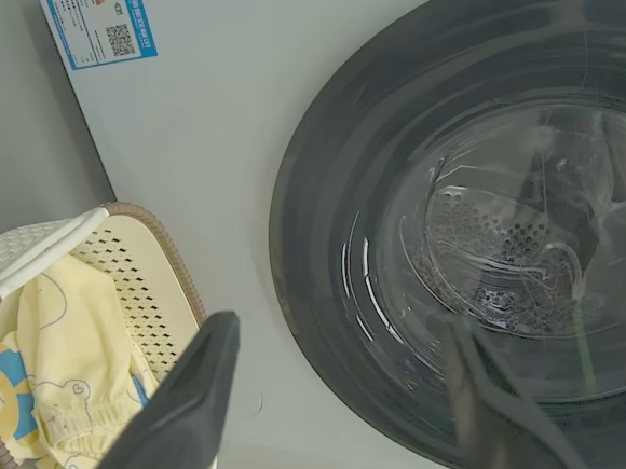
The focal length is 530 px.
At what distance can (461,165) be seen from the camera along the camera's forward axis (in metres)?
0.466

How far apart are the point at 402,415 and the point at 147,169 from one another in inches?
14.13

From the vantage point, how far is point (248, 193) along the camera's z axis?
0.514 metres

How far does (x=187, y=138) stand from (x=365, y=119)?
0.602 feet

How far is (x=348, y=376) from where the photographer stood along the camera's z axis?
538 mm

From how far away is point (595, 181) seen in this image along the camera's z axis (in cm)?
43.8

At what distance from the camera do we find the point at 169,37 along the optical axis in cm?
46.4

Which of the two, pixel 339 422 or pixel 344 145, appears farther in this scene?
pixel 339 422

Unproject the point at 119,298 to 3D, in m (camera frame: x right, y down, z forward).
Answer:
(-0.193, 0.064, 0.533)

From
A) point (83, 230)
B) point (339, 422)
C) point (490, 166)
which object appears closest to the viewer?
point (83, 230)

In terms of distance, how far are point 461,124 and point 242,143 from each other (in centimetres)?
19.5

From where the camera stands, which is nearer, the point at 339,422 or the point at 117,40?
the point at 117,40

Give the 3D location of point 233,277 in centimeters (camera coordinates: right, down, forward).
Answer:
(-8.6, 4.7, 57.3)

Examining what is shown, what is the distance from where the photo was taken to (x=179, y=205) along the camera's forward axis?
0.549 metres

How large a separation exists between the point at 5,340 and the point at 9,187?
13.8cm

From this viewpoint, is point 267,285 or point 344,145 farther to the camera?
point 267,285

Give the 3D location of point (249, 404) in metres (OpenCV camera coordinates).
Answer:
(-0.081, 0.217, 0.672)

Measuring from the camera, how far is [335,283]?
49.7cm

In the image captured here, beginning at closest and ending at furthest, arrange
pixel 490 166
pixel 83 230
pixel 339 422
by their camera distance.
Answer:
pixel 83 230
pixel 490 166
pixel 339 422

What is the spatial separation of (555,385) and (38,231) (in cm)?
48.6

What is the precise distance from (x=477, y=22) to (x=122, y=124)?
34.1 centimetres

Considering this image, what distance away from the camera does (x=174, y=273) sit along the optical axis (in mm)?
512

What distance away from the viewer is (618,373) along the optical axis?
483 mm
